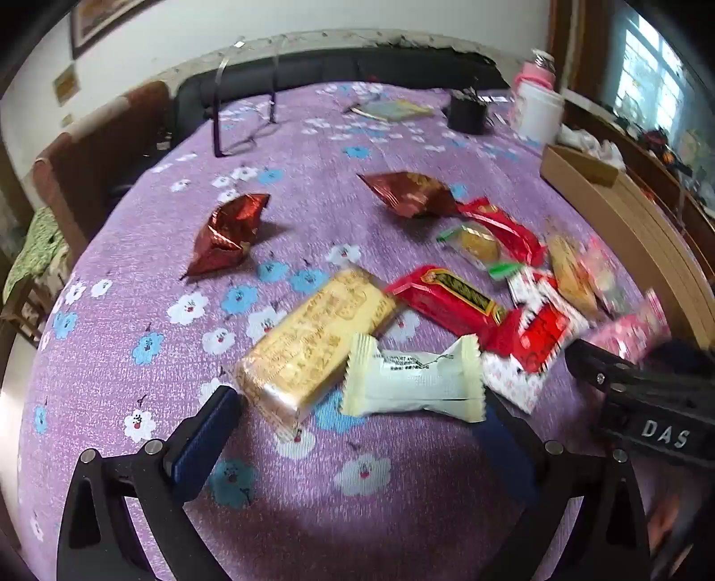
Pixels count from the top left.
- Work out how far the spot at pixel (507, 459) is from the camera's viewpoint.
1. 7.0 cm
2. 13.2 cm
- 1. 7.0 cm
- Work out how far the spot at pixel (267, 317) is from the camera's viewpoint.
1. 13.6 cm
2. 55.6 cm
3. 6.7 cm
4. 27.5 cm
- 1. 13.6 cm
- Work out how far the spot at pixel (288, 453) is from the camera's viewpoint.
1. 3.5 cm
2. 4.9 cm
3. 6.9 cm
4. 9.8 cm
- 4. 9.8 cm
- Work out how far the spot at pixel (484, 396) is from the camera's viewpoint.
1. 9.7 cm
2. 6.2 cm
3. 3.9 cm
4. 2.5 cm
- 1. 9.7 cm
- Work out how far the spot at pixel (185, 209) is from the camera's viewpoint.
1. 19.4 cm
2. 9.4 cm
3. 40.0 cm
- 1. 19.4 cm
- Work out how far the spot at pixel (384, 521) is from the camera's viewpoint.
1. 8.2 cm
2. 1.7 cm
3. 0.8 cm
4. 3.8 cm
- 1. 8.2 cm
